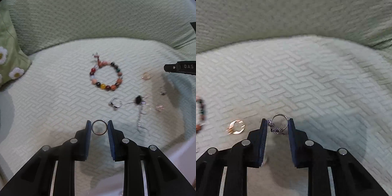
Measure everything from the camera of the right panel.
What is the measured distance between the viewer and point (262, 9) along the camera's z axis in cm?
13.2

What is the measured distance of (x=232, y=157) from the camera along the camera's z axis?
0.060 meters

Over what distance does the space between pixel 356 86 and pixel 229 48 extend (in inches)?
9.48

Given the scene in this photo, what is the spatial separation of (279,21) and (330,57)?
4.11 inches

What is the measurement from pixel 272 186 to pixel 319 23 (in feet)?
0.902

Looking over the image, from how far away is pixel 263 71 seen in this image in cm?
17.2

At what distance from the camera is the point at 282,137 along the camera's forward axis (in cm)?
15.0

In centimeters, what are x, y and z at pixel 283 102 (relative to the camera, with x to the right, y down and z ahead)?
(-1.5, 0.6, 16.0)

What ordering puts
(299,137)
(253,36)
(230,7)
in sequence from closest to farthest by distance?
(299,137), (230,7), (253,36)

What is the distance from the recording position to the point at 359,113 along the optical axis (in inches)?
5.78

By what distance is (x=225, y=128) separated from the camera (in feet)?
0.492

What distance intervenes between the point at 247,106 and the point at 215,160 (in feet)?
0.364

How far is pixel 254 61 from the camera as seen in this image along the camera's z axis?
0.576 feet

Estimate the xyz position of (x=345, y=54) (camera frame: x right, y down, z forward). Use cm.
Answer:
(9.2, -7.2, 17.1)

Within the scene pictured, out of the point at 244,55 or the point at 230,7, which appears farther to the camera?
the point at 244,55

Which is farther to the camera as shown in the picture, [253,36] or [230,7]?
[253,36]

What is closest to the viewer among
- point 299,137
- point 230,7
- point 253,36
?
point 299,137

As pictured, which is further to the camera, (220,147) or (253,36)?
(253,36)

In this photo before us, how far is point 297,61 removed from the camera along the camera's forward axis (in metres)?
0.174

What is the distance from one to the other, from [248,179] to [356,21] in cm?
32.4

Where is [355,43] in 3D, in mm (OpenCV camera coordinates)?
(137, -112, 194)

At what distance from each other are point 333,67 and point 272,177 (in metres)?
0.194

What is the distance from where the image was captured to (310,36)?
0.186m
